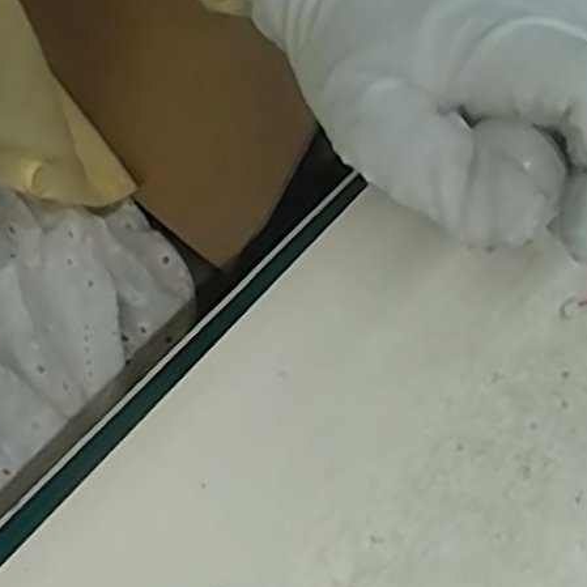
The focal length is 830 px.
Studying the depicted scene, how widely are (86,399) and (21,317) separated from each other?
0.047m

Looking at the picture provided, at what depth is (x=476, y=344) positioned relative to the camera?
23.8cm

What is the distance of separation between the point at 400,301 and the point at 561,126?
7.1 cm

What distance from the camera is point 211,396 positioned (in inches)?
9.45

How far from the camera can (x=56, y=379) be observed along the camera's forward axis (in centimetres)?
37.4

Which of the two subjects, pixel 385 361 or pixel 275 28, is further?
pixel 275 28

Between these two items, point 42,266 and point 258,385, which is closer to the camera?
point 258,385

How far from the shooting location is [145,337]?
0.405 metres

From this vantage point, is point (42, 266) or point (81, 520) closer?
point (81, 520)

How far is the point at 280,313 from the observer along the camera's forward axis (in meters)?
0.244

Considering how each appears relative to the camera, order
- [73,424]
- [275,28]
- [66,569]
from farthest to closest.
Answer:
[73,424]
[275,28]
[66,569]

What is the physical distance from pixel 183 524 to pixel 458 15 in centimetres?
15.4

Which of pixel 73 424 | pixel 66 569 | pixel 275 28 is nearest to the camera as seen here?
pixel 66 569

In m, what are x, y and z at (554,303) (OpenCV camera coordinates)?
(0.077, 0.003, 0.240)

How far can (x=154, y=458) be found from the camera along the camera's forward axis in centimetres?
23.6

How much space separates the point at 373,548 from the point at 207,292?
0.695ft

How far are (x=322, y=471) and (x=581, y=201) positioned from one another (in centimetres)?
10.1

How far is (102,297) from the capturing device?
0.383m

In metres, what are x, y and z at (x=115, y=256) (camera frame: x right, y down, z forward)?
(-0.082, -0.017, 0.391)

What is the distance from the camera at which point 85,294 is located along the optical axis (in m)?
0.383

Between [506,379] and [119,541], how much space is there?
11.7 centimetres

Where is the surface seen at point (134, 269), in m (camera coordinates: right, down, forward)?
(-0.074, -0.011, 0.394)

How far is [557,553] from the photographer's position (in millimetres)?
227
